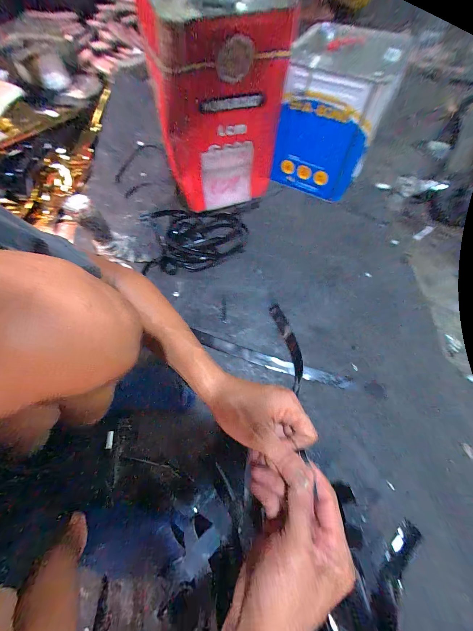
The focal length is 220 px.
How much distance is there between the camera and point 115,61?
0.96 metres

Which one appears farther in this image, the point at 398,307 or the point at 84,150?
the point at 84,150

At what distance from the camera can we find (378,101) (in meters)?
0.47

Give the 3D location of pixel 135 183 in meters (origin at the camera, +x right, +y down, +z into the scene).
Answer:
(-0.303, -0.399, 0.678)

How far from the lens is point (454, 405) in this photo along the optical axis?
17.02 inches

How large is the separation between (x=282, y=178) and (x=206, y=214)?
0.816 ft

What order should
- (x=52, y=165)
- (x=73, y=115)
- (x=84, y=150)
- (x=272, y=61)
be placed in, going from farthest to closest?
(x=73, y=115), (x=84, y=150), (x=52, y=165), (x=272, y=61)

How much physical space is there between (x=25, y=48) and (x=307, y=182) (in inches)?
45.44

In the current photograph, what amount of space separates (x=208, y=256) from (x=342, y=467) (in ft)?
1.79

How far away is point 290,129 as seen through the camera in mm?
552

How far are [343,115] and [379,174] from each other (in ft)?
1.07

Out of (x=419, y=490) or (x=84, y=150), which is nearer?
(x=419, y=490)

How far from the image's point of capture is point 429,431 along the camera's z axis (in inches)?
16.70

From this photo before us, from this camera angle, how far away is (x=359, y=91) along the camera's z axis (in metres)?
0.44

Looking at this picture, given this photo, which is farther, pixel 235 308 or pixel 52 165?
pixel 52 165

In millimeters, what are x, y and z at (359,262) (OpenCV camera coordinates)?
(299, -130, 549)

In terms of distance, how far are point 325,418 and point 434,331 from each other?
0.31m

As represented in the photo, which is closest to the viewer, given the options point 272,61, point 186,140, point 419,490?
point 419,490

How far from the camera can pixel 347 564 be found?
0.581ft

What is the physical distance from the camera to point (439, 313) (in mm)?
507

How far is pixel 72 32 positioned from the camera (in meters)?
1.01

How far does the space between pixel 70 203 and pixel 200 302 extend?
0.33 metres

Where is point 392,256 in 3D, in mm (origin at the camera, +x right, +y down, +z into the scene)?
(388, -148, 560)
